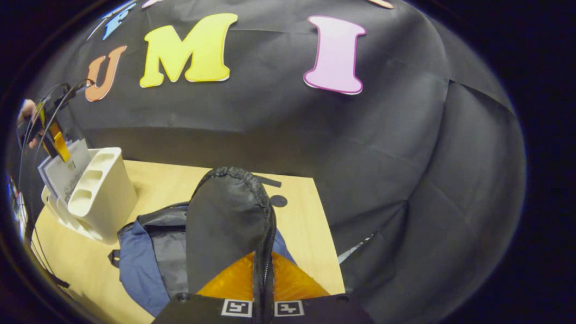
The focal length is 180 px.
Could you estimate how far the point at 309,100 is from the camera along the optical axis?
497 millimetres

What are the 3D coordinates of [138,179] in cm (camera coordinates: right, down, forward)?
(-57.7, 4.8, 51.3)

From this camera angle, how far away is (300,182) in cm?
66.8

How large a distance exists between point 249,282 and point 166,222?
36.5 centimetres

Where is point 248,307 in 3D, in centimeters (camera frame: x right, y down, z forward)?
(-1.5, 7.3, 5.3)

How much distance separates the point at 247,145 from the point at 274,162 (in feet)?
0.39

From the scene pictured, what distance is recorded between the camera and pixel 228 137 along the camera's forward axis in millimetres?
565

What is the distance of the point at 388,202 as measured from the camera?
2.195 feet

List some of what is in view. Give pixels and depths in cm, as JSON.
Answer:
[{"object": "schoolbag", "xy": [221, 229], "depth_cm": 15.5}]

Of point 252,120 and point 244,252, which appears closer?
point 244,252

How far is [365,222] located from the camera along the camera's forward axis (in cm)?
73.5

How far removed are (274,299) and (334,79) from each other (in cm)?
53.0

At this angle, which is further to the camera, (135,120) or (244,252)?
(135,120)

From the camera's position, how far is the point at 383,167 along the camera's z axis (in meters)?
0.60

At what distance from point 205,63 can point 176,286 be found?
2.193 ft

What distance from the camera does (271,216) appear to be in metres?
0.14

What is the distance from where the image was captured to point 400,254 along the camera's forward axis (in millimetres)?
541

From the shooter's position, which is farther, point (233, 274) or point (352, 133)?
point (352, 133)
